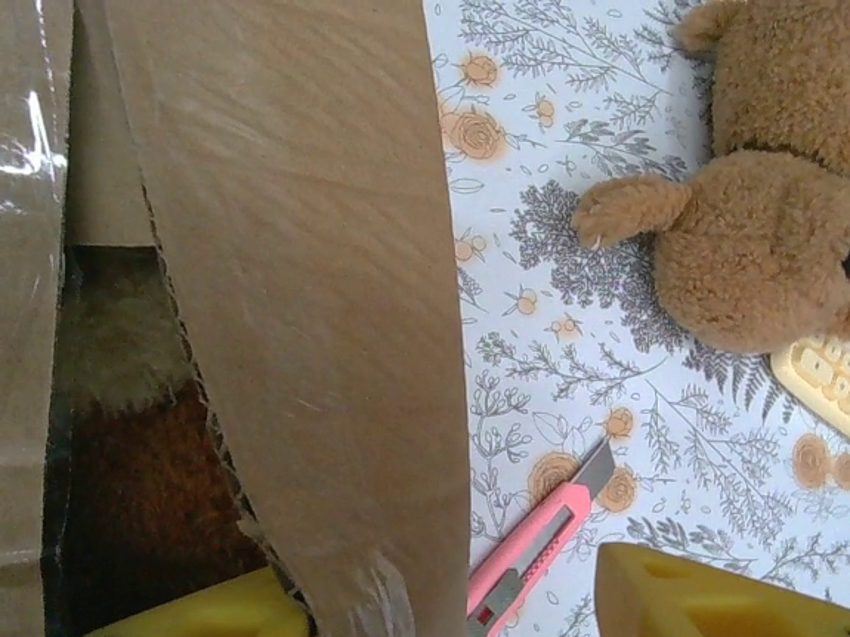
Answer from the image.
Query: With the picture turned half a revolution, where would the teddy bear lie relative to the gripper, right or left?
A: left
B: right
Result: A
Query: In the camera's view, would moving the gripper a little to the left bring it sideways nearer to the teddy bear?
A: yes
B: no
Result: B
